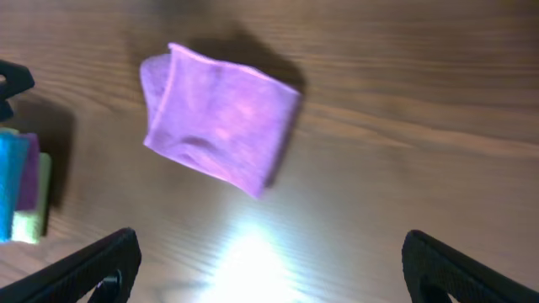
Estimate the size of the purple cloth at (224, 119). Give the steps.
True size ≈ 16.3 cm
Endpoints: (141, 82), (280, 144)
Size in the image = sqrt((280 - 141)^2 + (144 - 82)^2) = 152 px
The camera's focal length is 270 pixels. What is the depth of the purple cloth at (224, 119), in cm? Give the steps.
Depth = focal length * true size / size in the image = 270 * 16.3 / 152 = 29.0 cm
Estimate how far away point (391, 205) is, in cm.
27.1
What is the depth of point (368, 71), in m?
0.284
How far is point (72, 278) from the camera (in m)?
0.067
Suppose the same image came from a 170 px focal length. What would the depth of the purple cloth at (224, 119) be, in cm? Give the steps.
Depth = focal length * true size / size in the image = 170 * 16.3 / 152 = 18.2 cm
